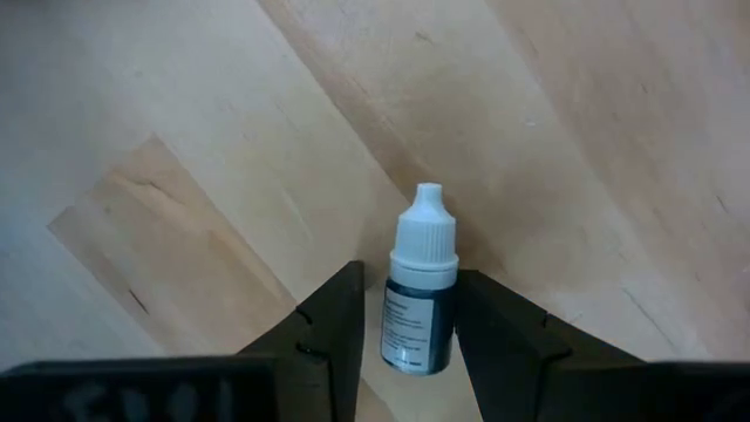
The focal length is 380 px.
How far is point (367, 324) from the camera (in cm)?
11.4
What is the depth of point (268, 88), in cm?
9.9
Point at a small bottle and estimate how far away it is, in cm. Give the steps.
Location: (417, 308)
Edges: (414, 374), (428, 182)
Size in pixels = sqrt((428 - 414)^2 + (374 - 182)^2) = 193 px
True size ≈ 4.9 cm
Depth = focal length * true size / size in pixels = 380 * 4.9 / 193 = 9.6 cm
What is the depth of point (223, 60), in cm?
9.8
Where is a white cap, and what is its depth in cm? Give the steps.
Location: (423, 256)
Edges: (424, 183), (424, 288)
Size in pixels = 288 - 183 = 105 px
True size ≈ 2.6 cm
Depth = focal length * true size / size in pixels = 380 * 2.6 / 105 = 9.4 cm
